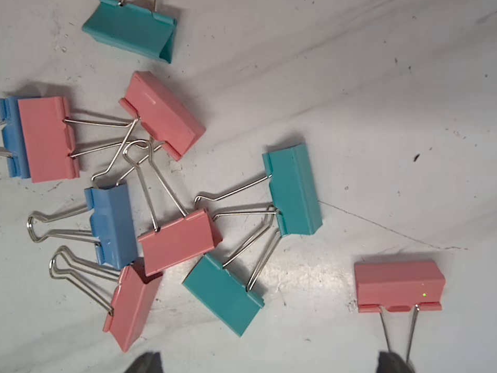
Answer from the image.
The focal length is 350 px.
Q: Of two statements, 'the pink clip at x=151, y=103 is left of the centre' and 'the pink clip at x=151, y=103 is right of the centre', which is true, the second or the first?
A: The first.
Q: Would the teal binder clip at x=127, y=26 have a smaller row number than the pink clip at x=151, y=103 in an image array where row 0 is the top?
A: Yes.
